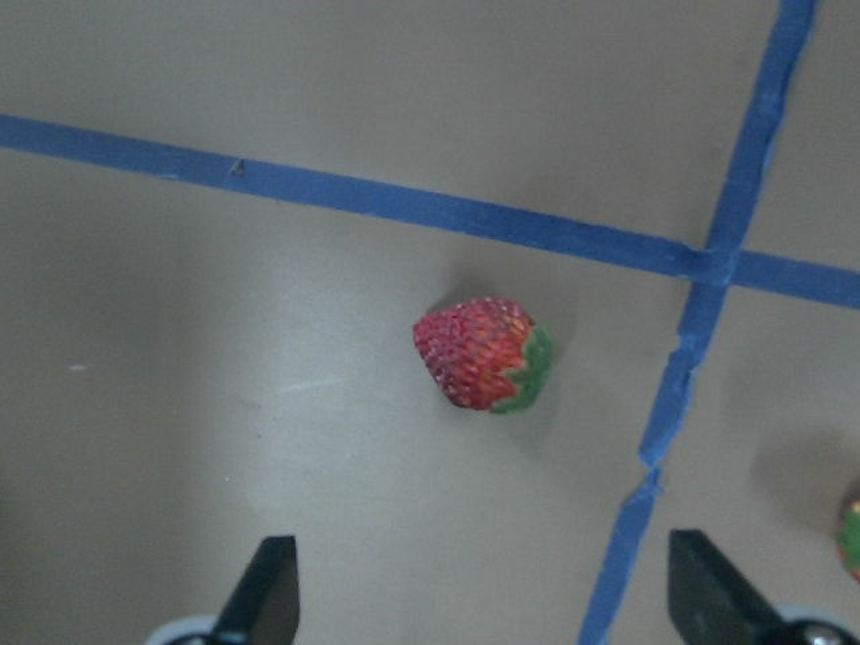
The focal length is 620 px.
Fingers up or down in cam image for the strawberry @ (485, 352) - Up
